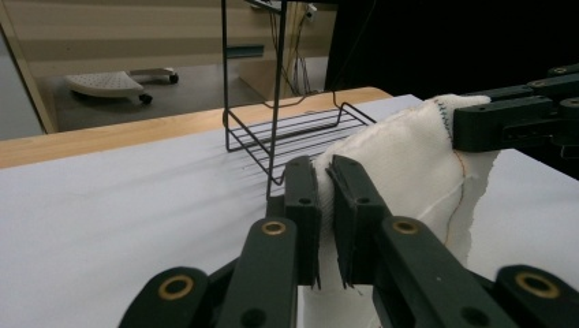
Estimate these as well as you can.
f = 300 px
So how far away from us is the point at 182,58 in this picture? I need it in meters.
The point at 182,58 sits about 1.376 meters away.
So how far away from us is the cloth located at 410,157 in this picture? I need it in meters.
The cloth located at 410,157 sits about 0.128 meters away.
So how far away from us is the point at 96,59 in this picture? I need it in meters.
The point at 96,59 sits about 1.196 meters away.
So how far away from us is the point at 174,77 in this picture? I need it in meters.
The point at 174,77 sits about 1.945 meters away.
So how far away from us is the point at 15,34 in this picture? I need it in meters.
The point at 15,34 sits about 1.026 meters away.
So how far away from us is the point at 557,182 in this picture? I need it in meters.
The point at 557,182 sits about 0.446 meters away.
